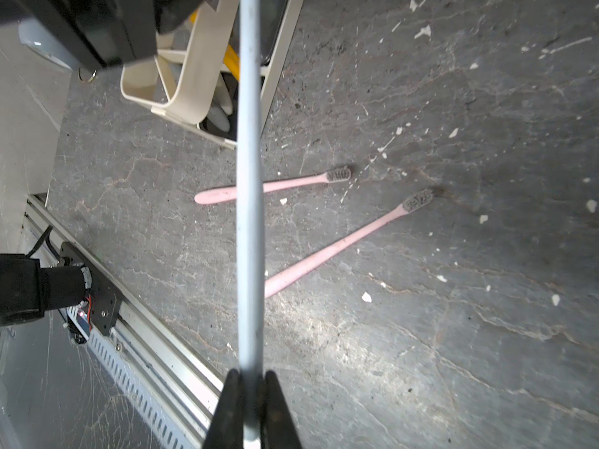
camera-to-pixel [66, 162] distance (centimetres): 45.2
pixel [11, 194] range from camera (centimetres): 49.9
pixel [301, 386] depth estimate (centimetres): 25.6
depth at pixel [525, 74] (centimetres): 20.8
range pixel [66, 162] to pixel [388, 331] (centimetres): 59.0
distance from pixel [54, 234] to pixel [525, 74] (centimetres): 69.0
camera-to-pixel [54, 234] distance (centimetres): 46.2
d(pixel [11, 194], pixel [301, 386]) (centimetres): 70.6
